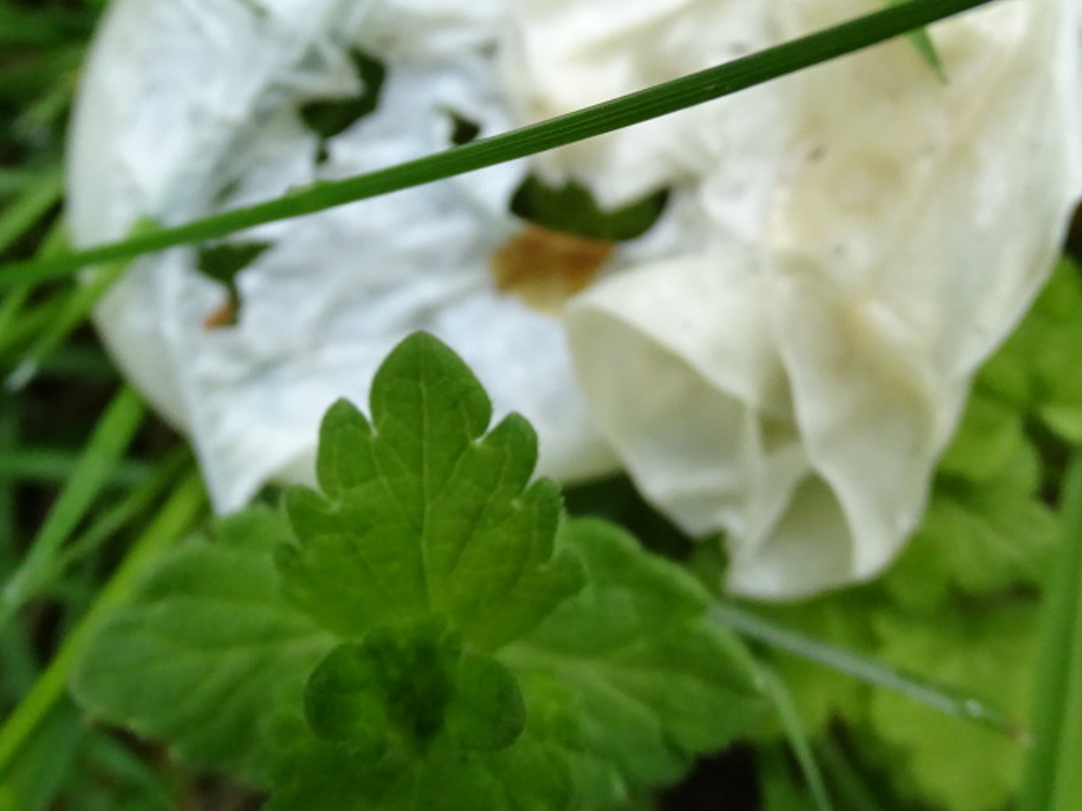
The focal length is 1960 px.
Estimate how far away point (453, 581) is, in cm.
10.9
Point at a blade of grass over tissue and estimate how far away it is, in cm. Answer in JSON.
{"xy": [706, 78], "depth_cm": 10.3}
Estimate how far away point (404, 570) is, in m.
0.109
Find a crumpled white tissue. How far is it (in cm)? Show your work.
Position in the image: (550, 18)
Edges: (101, 42), (1064, 218)
Apparent span = √((1064 − 101)² + (218 − 42)²) = 979 px
Physical span ≈ 6.6 cm
Depth = focal length × physical span / apparent span = 1960 × 6.6 / 979 = 13.2 cm
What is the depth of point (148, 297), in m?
0.134
